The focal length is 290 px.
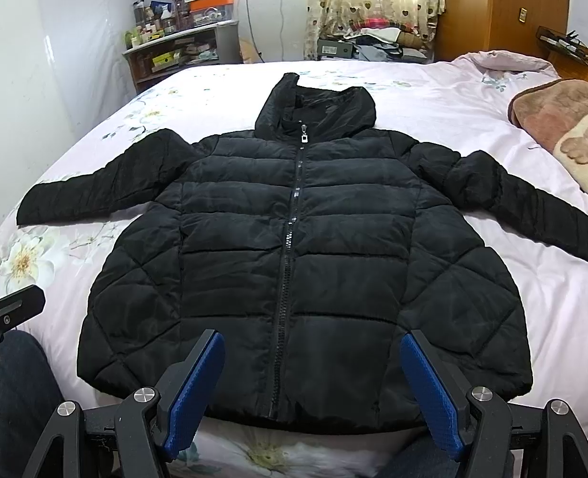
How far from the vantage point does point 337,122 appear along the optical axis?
0.54 meters

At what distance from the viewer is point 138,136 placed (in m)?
0.66

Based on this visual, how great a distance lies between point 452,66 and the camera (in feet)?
3.54

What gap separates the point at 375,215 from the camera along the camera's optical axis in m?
0.36

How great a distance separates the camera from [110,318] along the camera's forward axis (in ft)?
0.84

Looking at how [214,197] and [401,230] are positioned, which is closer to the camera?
[401,230]

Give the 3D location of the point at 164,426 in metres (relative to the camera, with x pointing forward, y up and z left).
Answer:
(0.062, -0.050, 0.036)

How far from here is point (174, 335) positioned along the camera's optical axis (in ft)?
0.84

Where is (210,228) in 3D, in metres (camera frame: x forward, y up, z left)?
(0.355, 0.014, 0.103)

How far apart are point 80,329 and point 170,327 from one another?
15.5 cm

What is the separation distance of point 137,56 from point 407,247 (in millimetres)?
2172

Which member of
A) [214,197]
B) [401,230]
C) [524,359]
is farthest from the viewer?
[214,197]

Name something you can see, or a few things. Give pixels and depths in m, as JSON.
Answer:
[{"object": "cluttered shelf", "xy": [179, 48], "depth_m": 1.602}]

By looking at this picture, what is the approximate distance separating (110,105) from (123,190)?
1545 millimetres

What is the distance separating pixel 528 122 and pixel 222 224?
0.86m

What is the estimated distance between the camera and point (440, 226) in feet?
1.08

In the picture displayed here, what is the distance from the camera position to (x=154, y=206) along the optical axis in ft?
1.27
